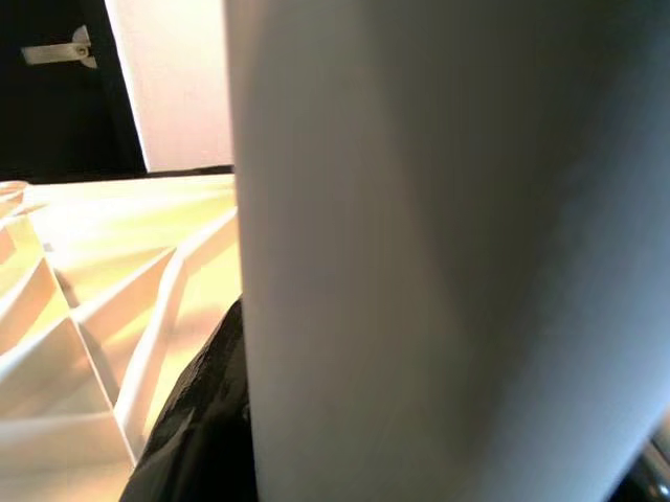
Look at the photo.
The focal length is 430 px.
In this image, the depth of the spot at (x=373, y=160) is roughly 62 millimeters.
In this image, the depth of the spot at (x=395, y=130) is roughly 61 millimeters.
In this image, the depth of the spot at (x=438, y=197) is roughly 57 millimeters.
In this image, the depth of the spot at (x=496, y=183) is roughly 54 millimeters.
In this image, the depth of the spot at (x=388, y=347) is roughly 59 millimeters.
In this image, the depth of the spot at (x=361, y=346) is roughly 61 millimeters.
